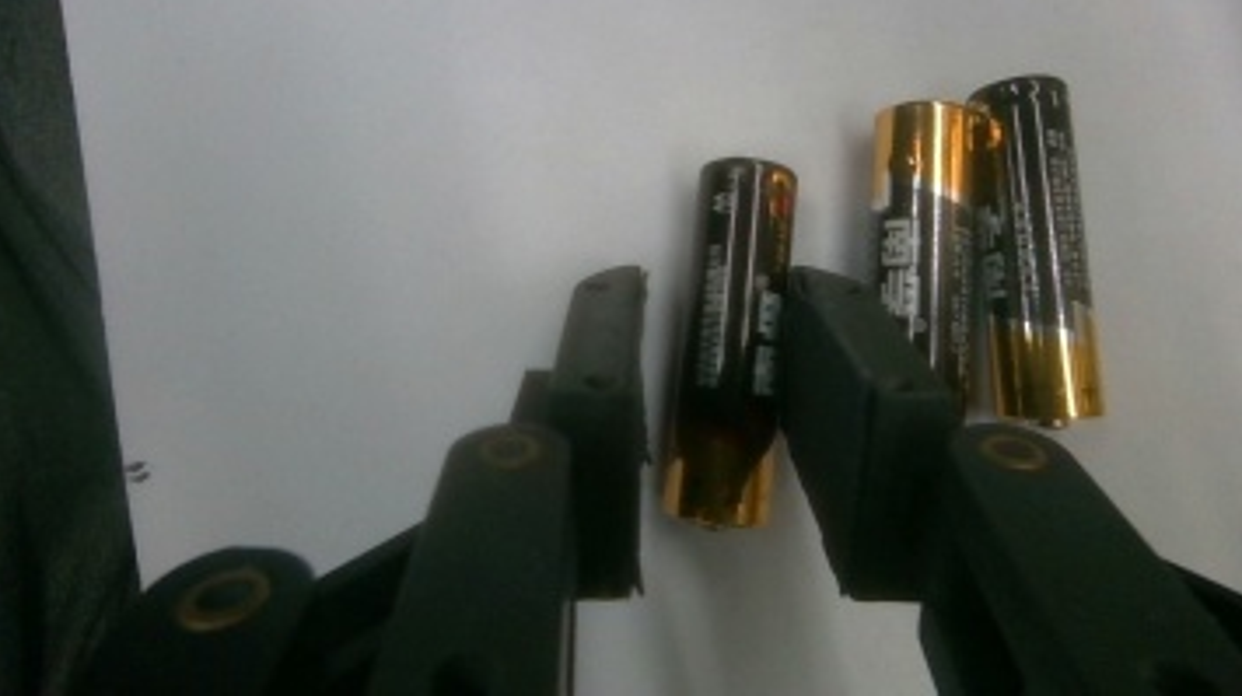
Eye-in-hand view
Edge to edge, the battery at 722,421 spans 0.4 inches.
